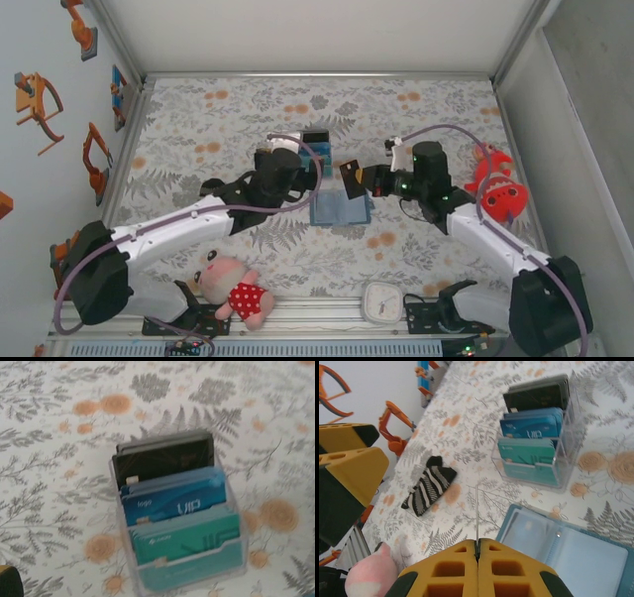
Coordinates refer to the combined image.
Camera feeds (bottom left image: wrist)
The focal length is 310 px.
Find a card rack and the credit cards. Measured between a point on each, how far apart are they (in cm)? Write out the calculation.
Card rack: at (241, 547), depth ≈ 27.3 cm
Credit cards: at (174, 503), depth ≈ 27.5 cm
Offset across the image ≈ 7.1 cm
Depth offset = 27.5 − 27.3 = 0.2 cm
Total distance = √(offset across the image² + depth offset²) = √(7.1² + 0.2²) = 7.1 cm
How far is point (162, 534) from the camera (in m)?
0.26
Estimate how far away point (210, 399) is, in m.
0.43
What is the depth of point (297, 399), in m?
0.44
